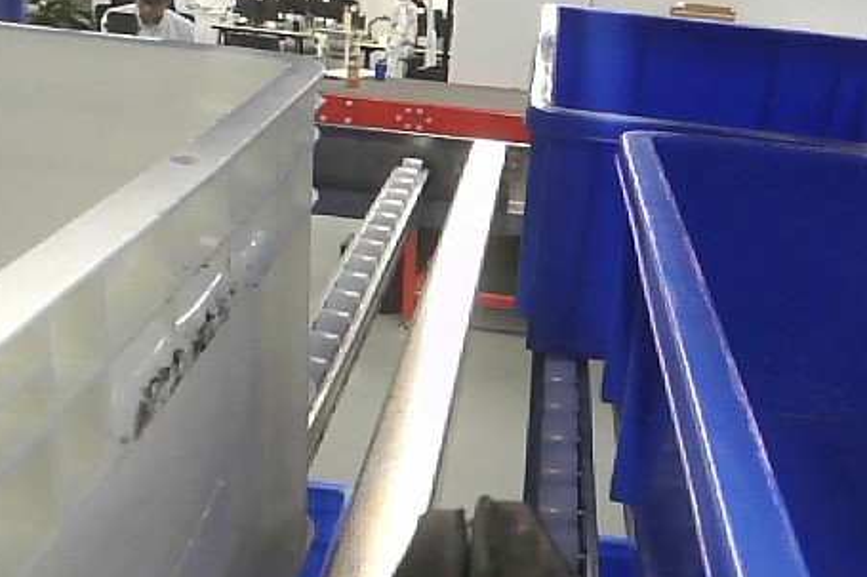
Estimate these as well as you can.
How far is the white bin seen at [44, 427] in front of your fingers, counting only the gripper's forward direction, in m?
0.051 meters more.
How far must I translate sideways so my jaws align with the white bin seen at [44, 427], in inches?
Something like 3.0 inches left.
